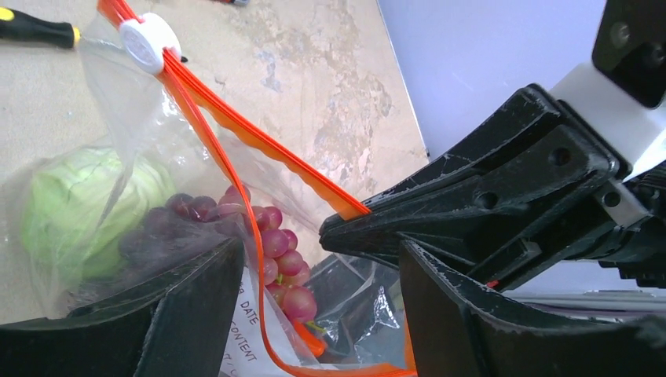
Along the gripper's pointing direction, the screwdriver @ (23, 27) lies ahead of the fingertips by 18.3 cm.
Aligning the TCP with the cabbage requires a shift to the left.
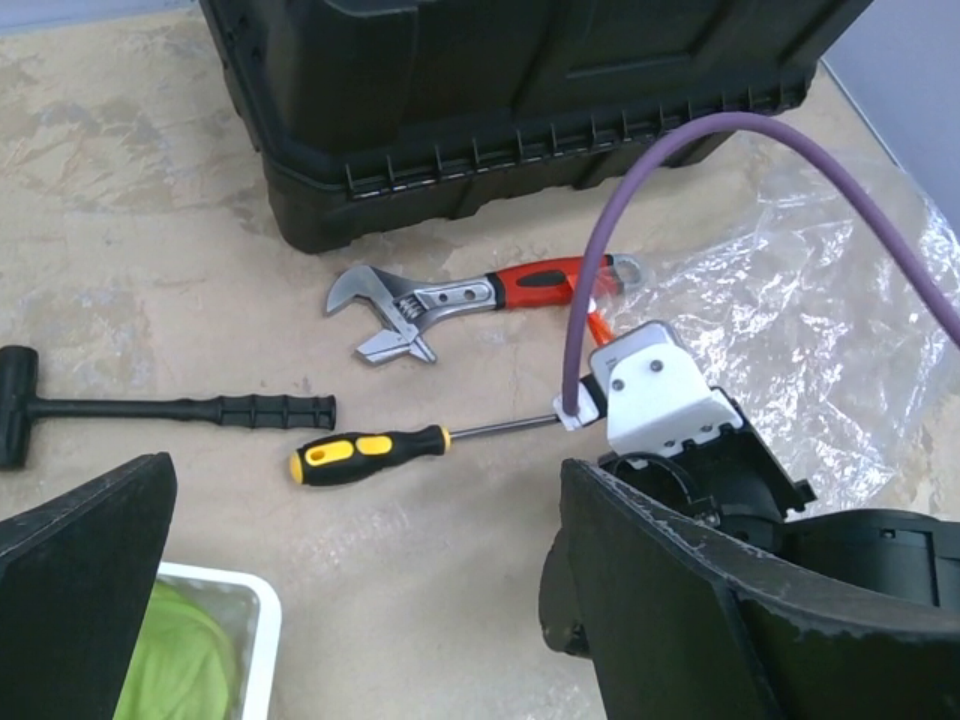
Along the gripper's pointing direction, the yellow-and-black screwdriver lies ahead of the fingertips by 13.7 cm.
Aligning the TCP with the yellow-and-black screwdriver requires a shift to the left.
